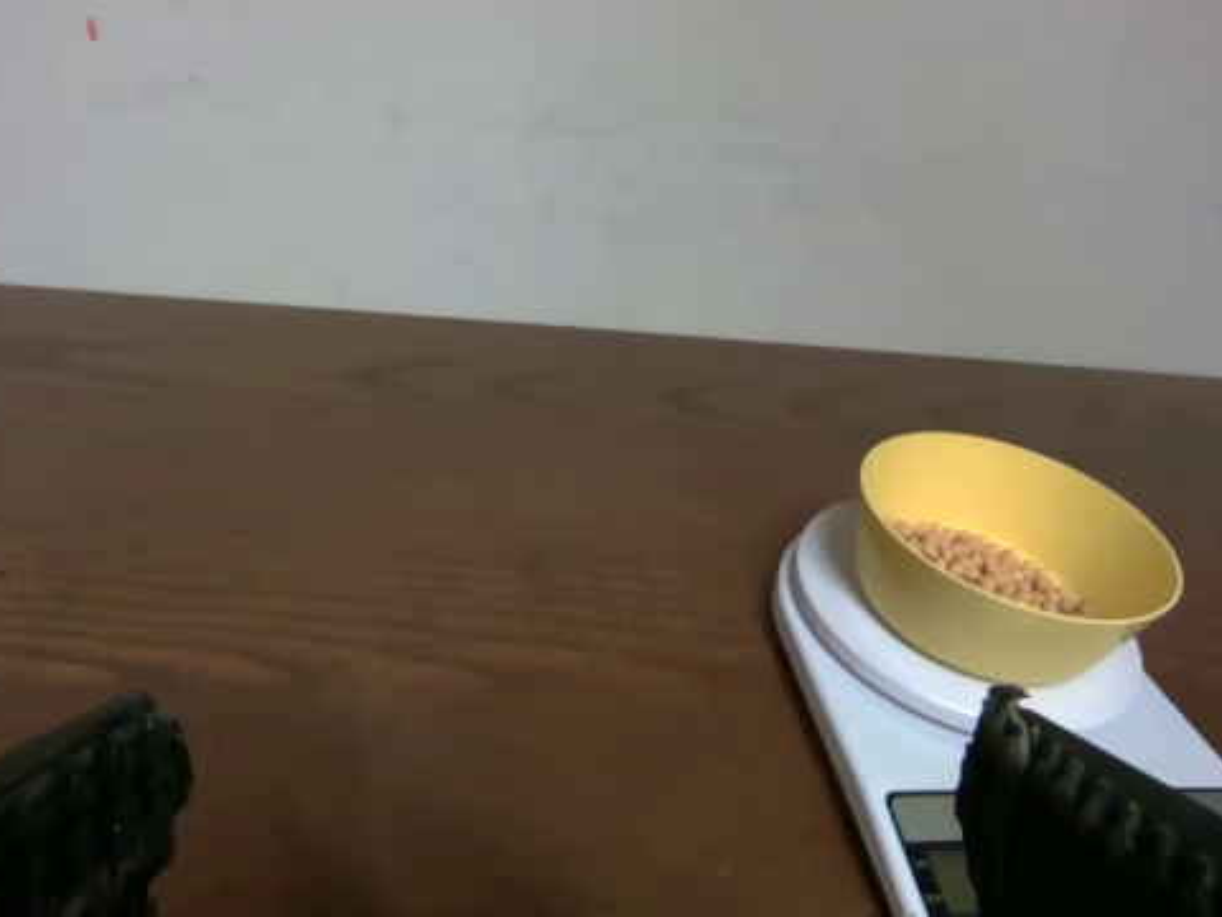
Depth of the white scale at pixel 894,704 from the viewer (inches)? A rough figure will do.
That's 12 inches.
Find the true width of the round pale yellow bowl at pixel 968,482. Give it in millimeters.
I'd estimate 111 millimeters.
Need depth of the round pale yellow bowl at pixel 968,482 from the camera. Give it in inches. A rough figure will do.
Looks like 15 inches.
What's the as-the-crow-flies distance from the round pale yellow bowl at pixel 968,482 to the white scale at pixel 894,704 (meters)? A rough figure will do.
approx 0.12 meters
